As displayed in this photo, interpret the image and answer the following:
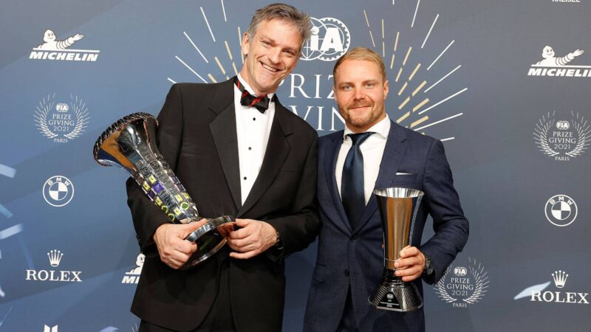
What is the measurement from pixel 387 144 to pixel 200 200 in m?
0.87

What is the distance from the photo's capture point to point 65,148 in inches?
146

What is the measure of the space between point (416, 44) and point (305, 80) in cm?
73

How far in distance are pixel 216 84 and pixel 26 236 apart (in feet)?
6.28

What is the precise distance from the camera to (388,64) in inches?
142

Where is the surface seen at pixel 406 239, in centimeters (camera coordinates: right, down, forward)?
(41, 27, 211)

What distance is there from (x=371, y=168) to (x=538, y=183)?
1507 millimetres

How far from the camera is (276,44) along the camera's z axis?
2584mm

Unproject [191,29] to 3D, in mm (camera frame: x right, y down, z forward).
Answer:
(-662, -869, 3662)

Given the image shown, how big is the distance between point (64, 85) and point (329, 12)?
69.6 inches

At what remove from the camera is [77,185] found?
3686 millimetres

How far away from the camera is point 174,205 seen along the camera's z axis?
7.19 ft

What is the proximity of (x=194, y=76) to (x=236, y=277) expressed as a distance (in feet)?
5.57

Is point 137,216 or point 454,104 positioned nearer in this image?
point 137,216

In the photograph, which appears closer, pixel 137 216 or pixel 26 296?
pixel 137 216

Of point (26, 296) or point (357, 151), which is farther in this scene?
point (26, 296)

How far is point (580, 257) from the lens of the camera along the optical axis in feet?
11.6

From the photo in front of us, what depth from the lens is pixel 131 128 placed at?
89.0 inches

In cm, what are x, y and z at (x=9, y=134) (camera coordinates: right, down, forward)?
(-184, -20, 369)

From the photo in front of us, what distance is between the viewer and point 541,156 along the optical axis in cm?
356

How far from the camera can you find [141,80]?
3682 mm
